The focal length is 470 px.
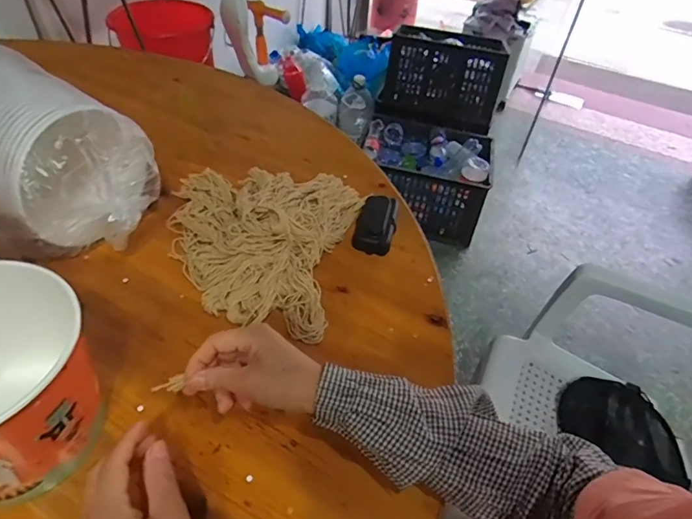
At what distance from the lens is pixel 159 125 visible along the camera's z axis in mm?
815

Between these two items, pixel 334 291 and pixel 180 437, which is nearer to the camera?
pixel 180 437

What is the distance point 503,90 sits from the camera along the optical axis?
2490 mm

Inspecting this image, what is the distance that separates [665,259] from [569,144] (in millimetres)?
822

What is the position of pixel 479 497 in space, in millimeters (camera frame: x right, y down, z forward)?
(109, 193, 372)

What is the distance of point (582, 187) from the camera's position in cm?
209.6

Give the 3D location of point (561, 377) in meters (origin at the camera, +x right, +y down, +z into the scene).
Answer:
(0.432, 0.237, 0.918)

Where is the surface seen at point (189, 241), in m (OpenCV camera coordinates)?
(-0.196, -0.023, 0.593)

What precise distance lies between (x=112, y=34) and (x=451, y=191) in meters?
1.179

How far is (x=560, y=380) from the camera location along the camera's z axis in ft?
2.997

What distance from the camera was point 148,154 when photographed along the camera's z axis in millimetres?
589

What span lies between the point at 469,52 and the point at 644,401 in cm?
133.4

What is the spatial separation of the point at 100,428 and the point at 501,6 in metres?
2.279

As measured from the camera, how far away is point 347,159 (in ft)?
2.526

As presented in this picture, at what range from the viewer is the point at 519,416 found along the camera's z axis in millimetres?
857

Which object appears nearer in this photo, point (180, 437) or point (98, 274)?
point (180, 437)

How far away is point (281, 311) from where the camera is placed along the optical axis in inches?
21.00

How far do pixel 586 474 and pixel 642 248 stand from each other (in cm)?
182.6

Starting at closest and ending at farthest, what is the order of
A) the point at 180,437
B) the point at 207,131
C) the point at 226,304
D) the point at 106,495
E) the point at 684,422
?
the point at 106,495
the point at 180,437
the point at 226,304
the point at 207,131
the point at 684,422

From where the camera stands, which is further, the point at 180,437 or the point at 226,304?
the point at 226,304

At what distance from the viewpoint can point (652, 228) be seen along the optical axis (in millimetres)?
1927

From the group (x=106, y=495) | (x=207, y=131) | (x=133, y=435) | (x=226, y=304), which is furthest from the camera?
(x=207, y=131)

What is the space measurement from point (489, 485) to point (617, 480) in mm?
96
